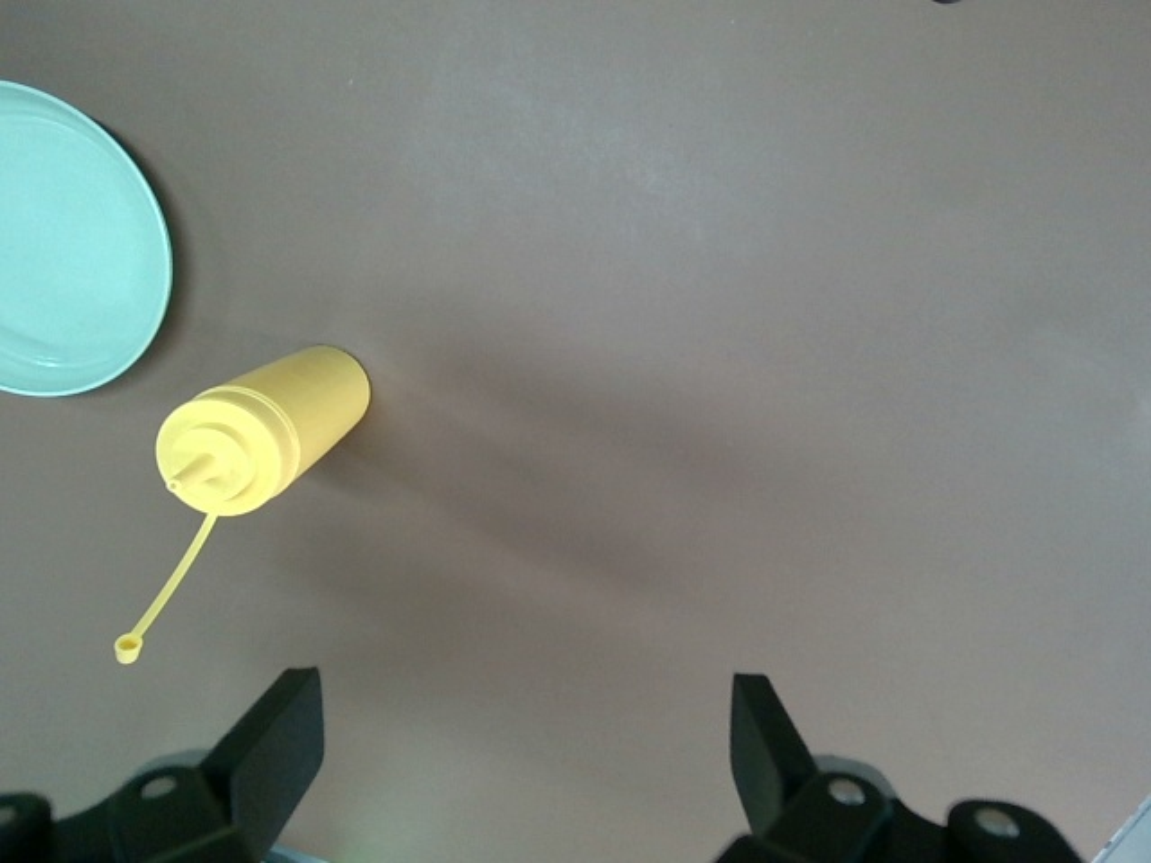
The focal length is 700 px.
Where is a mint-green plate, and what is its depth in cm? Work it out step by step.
Location: (85, 250)
Endpoints: (86, 117), (86, 389)
Apparent size = 389 − 117 = 272 px
True size ≈ 17.7 cm
Depth = focal length × true size ÷ apparent size = 700 × 17.7 ÷ 272 = 45.6 cm
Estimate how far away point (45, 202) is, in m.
0.46
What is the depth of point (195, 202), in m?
0.47
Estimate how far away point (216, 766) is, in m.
0.11
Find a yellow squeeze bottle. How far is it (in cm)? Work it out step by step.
Location: (241, 441)
Endpoints: (159, 437), (240, 513)
Apparent size = √((240 − 159)² + (513 − 437)²) = 111 px
True size ≈ 5.3 cm
Depth = focal length × true size ÷ apparent size = 700 × 5.3 ÷ 111 = 33.4 cm
